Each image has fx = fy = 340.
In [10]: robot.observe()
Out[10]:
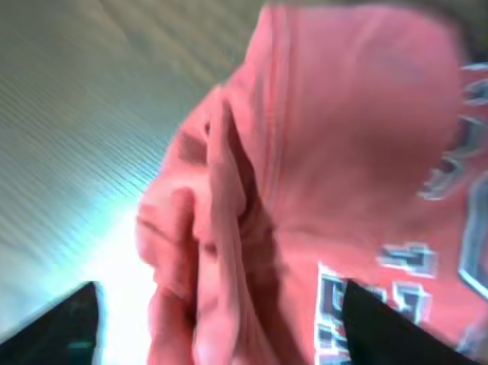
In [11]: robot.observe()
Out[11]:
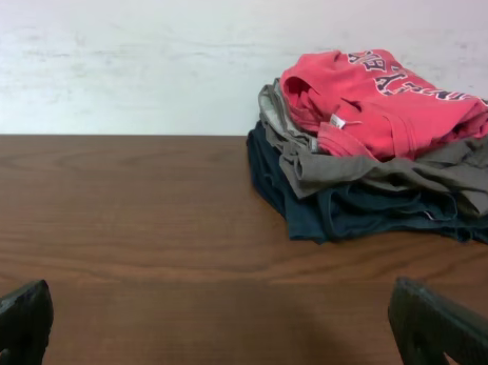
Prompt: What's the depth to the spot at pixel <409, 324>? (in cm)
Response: 9.0

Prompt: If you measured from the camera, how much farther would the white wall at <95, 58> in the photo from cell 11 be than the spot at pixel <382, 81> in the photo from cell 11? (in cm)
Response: 10.6

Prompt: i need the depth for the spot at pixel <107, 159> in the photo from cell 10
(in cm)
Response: 24.1

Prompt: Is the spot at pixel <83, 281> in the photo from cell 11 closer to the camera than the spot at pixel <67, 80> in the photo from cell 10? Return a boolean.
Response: false

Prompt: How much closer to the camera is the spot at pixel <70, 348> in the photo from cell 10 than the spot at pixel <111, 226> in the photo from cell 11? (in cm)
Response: 31.1

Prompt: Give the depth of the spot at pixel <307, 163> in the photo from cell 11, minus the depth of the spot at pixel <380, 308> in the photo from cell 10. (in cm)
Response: 26.0

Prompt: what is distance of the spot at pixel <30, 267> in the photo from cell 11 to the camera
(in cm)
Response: 32.0

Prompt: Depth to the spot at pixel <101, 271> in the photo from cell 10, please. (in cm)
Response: 25.0

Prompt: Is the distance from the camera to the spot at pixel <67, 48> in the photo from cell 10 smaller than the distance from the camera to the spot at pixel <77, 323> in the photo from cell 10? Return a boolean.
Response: false

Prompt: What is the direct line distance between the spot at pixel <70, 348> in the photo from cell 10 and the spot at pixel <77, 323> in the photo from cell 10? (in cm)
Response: 0.5

